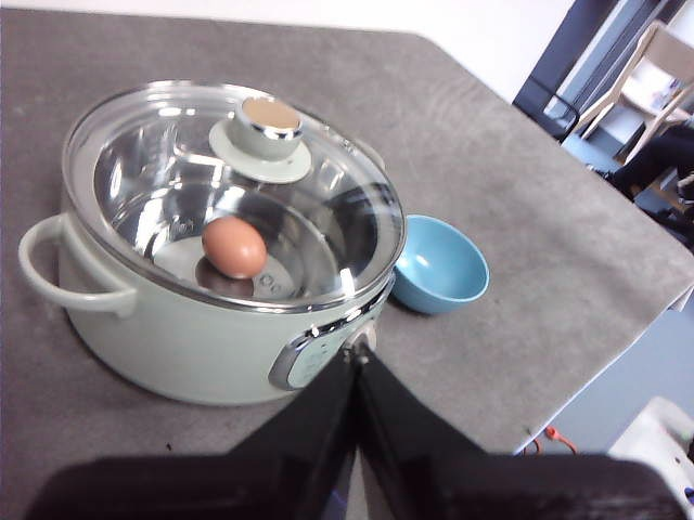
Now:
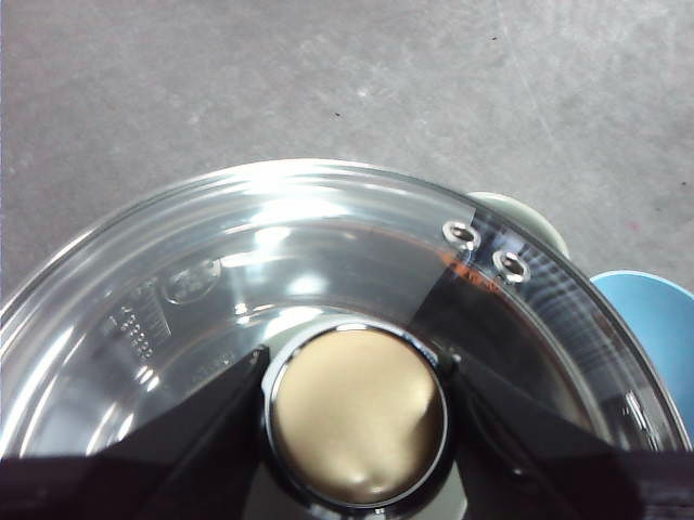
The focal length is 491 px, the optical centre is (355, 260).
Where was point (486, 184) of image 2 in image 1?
hidden
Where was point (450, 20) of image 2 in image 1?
[364, 97]
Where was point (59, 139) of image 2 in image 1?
[91, 90]
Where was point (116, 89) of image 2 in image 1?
[134, 75]
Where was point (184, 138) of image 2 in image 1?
hidden
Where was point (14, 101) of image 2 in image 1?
[64, 64]
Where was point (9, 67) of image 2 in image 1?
[62, 46]
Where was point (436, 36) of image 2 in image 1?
[353, 103]
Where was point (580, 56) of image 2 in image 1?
[443, 136]
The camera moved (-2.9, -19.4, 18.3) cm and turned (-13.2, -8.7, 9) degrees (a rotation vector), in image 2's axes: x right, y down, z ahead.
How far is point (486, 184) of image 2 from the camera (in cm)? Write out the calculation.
In image 1: hidden, so can't triangulate
Depth ~ 42.4 cm
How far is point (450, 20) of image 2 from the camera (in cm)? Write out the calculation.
In image 1: (364, 97)
Lens distortion: small
With the camera's turn undone = (364, 97) rotated by (13.2, 8.7, -9) degrees = (406, -50)
Shift in y = -50 - 20 = -70 px
Pixels from centre = -50 - 260 = -310 px
Depth = (focal length * move down - pixels from centre * move ahead) / shift = (491 * (-19.4) - (-310) * 18.3) / (-70) = (-9525.4 - (-5673)) / (-70) = -3852.4 / (-70) = 55.0 cm
